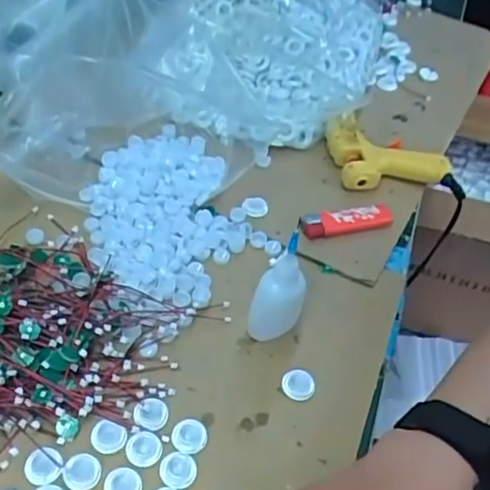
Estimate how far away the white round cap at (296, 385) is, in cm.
42.0
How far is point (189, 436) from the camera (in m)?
0.39
